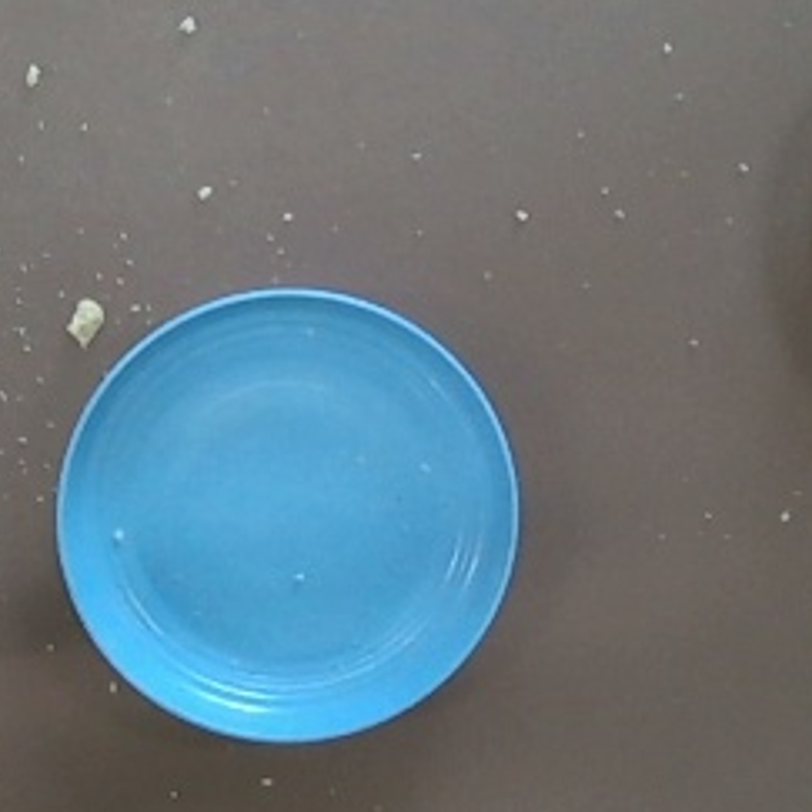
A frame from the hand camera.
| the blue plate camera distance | 57.2 centimeters |
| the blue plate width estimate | 19.8 centimeters |
